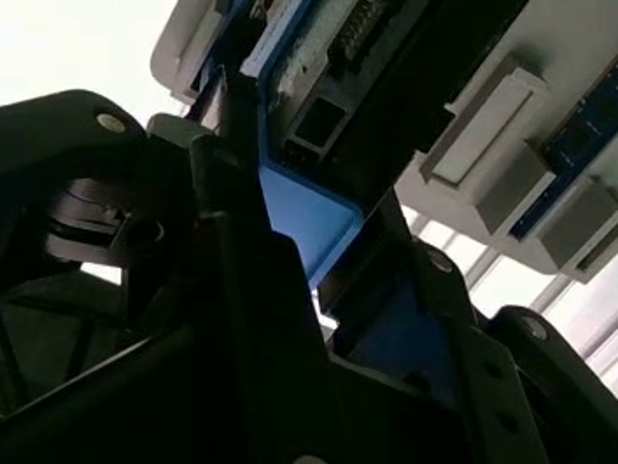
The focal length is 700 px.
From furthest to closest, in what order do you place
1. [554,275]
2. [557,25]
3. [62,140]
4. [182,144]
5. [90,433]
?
[554,275], [557,25], [182,144], [62,140], [90,433]

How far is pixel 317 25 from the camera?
0.122 meters

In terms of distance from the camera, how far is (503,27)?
10.5cm

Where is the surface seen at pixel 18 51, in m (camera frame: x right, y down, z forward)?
(-0.114, -0.070, 0.259)

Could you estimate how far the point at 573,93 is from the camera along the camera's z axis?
0.910 feet

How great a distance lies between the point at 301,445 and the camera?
0.067m

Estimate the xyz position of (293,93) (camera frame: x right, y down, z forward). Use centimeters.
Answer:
(-0.3, -2.4, 11.9)

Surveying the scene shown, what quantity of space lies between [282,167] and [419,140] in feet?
0.074

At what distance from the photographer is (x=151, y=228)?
11.1 cm

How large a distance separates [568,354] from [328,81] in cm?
5.9

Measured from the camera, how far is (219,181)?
4.21 inches

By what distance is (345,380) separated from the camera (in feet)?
0.293

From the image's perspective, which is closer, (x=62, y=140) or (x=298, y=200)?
(x=62, y=140)

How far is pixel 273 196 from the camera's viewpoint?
0.118 meters

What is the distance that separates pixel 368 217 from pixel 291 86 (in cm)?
2.7

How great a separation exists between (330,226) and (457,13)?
0.041 meters

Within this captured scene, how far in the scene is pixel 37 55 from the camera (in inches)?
10.25

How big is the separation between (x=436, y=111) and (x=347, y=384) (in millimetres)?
47

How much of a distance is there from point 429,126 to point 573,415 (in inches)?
1.89

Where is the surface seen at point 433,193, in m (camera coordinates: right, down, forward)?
(0.052, -0.016, 0.297)

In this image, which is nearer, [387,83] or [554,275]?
[387,83]

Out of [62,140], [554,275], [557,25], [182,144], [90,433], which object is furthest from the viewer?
[554,275]
